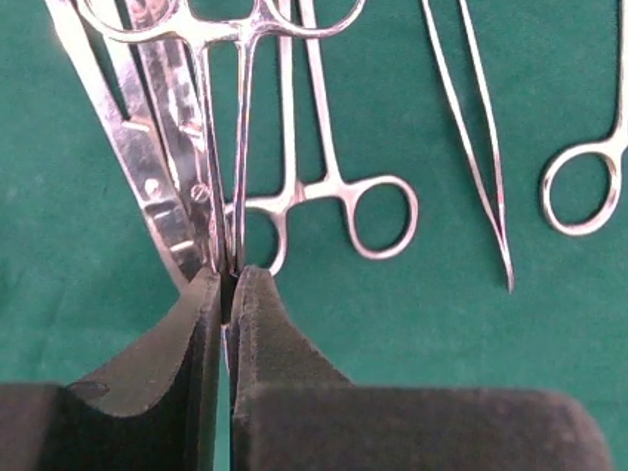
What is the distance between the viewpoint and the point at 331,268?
0.575 ft

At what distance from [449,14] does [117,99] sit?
8.8 cm

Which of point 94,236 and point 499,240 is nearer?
point 94,236

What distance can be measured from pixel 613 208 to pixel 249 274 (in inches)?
4.52

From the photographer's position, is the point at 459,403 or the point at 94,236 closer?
the point at 459,403

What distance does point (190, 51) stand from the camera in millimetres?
139

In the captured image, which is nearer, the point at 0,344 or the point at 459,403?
the point at 459,403

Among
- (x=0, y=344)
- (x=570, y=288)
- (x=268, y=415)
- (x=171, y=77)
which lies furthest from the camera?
(x=570, y=288)

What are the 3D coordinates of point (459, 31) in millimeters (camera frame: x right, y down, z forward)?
(38, -53, 152)

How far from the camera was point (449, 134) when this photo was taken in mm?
164

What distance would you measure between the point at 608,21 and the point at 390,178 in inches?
2.76

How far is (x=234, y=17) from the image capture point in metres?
0.140

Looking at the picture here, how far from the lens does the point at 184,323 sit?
0.102 m

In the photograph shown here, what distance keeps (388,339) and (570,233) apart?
6.4 centimetres

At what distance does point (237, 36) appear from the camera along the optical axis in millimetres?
138

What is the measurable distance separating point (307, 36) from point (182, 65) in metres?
0.032

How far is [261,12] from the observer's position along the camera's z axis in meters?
0.138

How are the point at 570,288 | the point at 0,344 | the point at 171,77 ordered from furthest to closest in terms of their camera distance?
the point at 570,288, the point at 0,344, the point at 171,77

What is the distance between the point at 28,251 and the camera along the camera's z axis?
0.157 metres

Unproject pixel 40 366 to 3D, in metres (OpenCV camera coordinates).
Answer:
(-0.084, 0.040, 0.173)

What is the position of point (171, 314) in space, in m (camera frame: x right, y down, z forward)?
(-0.027, 0.015, 0.107)

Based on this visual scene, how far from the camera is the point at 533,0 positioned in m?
0.152

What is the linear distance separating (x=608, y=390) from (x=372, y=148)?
0.128 metres
